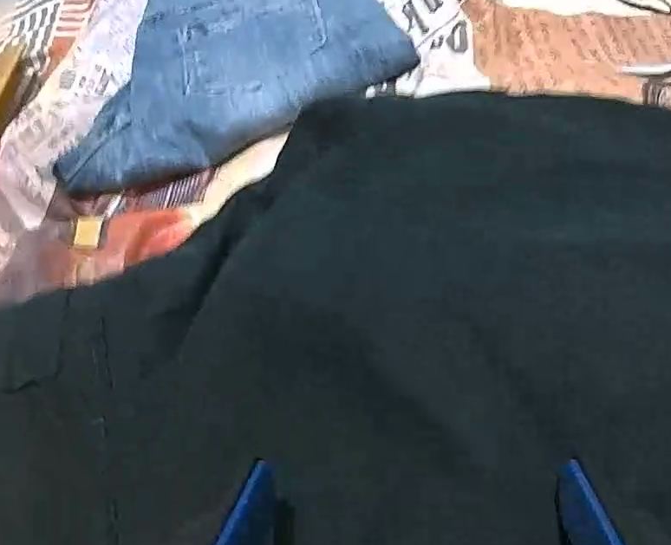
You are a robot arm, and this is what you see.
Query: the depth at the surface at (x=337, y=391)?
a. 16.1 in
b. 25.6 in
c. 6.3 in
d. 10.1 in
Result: c
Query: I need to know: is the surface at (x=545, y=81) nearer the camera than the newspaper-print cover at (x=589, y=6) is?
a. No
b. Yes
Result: b
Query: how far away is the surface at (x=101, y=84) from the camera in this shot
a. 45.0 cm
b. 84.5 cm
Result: a
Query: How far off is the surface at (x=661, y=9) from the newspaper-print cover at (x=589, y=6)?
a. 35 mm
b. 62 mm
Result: b
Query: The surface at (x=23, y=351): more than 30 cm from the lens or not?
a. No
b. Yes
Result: a
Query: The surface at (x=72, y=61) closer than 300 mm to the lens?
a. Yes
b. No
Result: b
